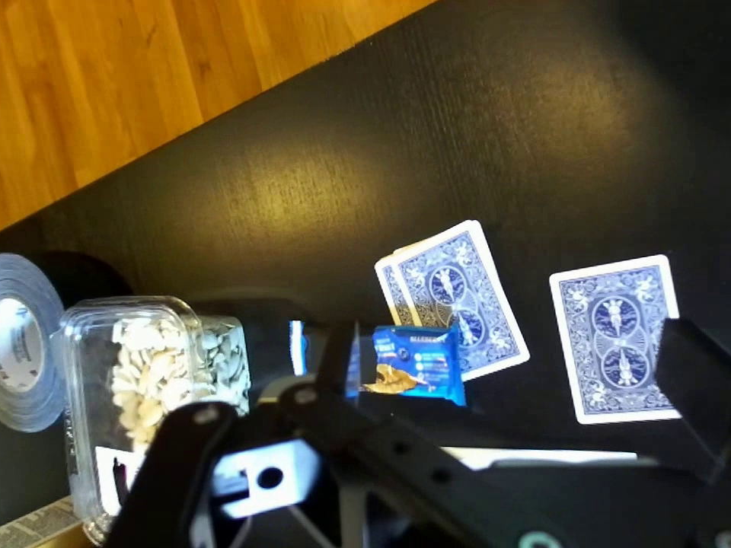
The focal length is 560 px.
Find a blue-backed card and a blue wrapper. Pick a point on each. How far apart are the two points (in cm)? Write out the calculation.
Blue-backed card: pixel (614, 299), depth ~ 31.8 cm
Blue wrapper: pixel (418, 364), depth ~ 35.7 cm
Difference in the image plane ~ 11.9 cm
Depth difference = 35.7 - 31.8 = 3.9 cm
Distance = sqrt(difference in the image plane**2 + depth difference**2) = sqrt(11.9**2 + 3.9**2) = 12.5 cm
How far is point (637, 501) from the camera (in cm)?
8.8
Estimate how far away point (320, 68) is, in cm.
39.0
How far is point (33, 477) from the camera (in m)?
0.573
